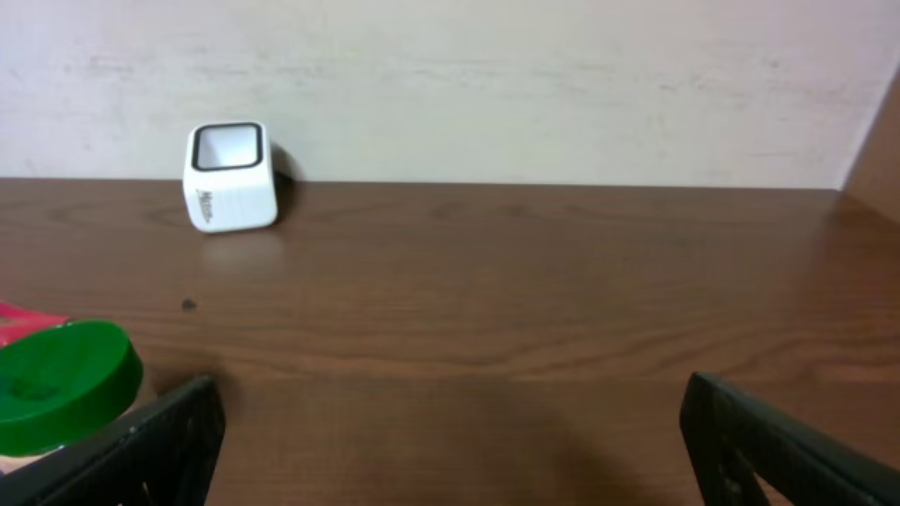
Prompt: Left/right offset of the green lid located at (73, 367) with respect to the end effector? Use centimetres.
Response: 17.4 centimeters to the left

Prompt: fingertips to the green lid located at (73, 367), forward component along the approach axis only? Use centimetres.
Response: 9.6 centimeters

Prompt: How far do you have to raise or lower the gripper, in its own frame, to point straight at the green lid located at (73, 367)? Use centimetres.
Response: 6.5 centimeters down

